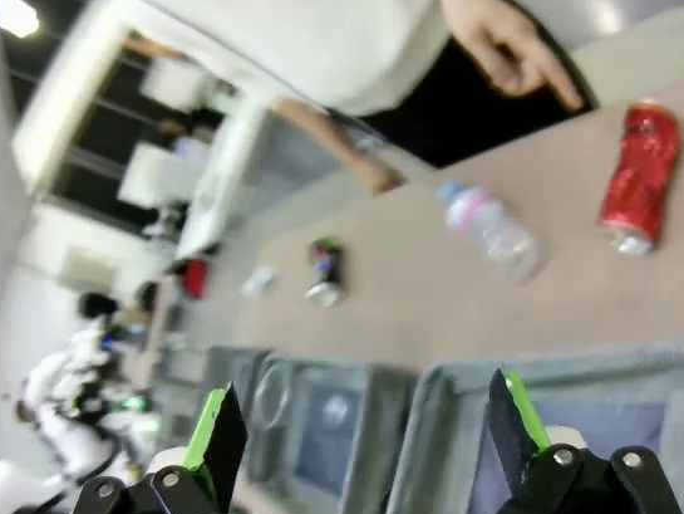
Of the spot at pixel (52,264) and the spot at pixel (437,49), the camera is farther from the spot at pixel (52,264).
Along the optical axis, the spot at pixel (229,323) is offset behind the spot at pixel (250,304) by 2761 millimeters.
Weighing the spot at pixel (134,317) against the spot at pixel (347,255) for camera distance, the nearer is the spot at pixel (347,255).
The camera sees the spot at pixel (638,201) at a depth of 323 millimeters.
